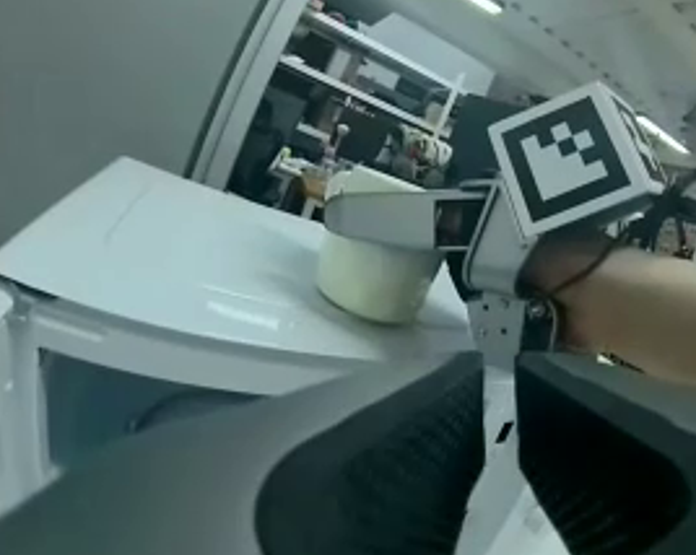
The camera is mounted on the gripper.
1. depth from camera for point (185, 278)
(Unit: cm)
24.8
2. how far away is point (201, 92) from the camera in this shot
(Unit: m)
0.557
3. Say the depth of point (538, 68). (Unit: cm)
366.0
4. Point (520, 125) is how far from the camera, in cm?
16.3
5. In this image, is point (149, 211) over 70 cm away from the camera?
No.
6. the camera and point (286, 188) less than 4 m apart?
Yes.
